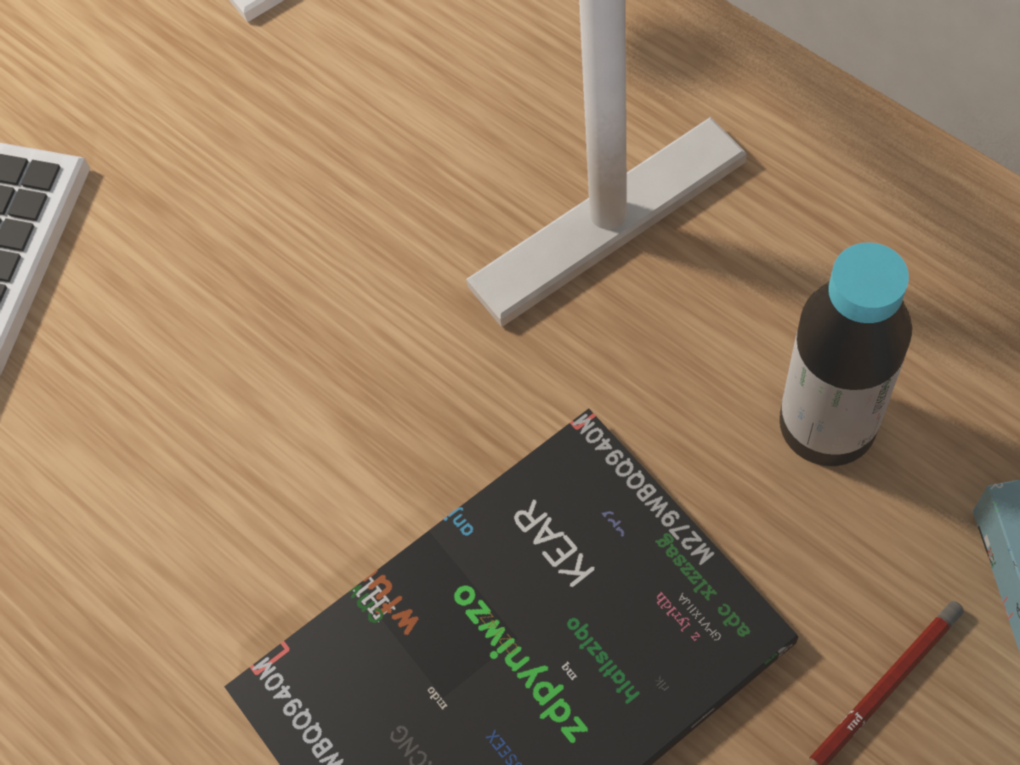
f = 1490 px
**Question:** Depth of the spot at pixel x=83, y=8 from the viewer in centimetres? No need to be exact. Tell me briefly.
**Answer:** About 87 cm.

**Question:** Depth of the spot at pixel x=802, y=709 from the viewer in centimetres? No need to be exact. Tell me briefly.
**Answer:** About 67 cm.

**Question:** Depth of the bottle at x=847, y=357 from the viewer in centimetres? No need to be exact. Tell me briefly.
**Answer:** About 62 cm.

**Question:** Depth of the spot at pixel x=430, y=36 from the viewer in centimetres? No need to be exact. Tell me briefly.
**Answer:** About 85 cm.

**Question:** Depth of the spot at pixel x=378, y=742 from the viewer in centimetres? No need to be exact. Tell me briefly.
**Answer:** About 66 cm.

